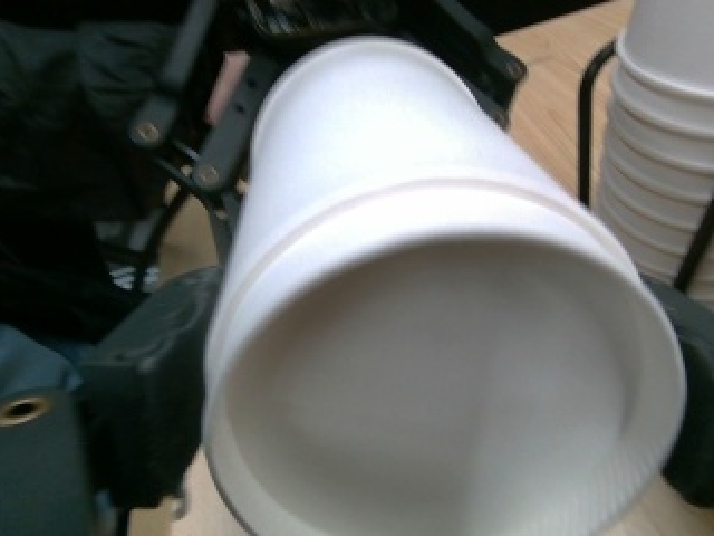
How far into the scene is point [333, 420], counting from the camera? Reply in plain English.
The distance from the camera to point [333, 420] is 73 millimetres.
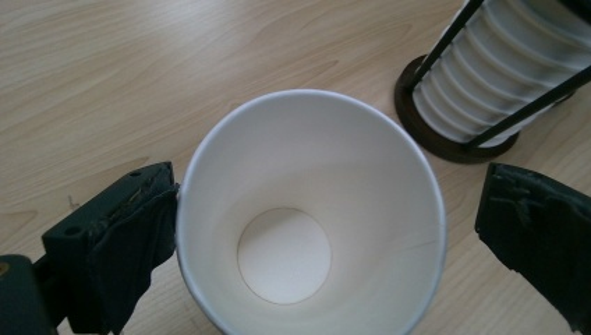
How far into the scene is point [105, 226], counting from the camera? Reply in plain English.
The distance from the camera to point [105, 226] is 61 millimetres.
